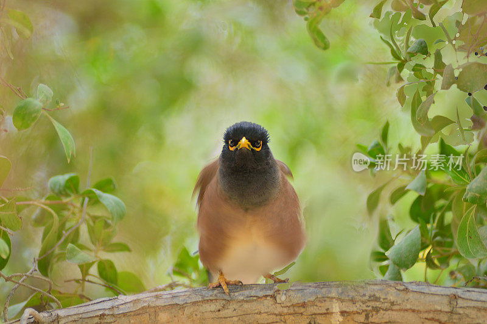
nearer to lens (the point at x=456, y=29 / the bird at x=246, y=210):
The point at x=456, y=29.
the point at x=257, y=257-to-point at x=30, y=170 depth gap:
178 mm.
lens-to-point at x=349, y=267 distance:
414 mm.
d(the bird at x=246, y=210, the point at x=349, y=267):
167 mm.
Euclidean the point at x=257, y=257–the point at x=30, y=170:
345 mm.
